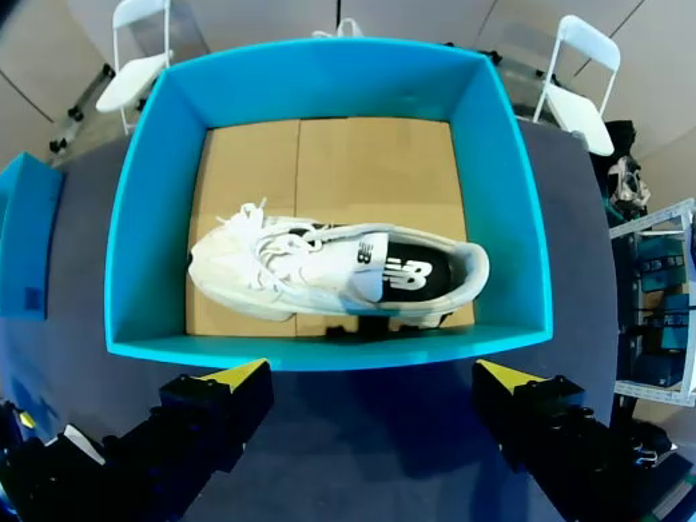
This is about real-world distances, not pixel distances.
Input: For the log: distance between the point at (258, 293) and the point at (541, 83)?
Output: approx. 2298 mm
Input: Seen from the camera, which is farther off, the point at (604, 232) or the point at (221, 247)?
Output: the point at (604, 232)
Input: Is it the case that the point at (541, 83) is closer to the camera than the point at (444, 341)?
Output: no
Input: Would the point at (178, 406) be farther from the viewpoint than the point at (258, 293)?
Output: no
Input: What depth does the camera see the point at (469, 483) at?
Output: approx. 273 mm
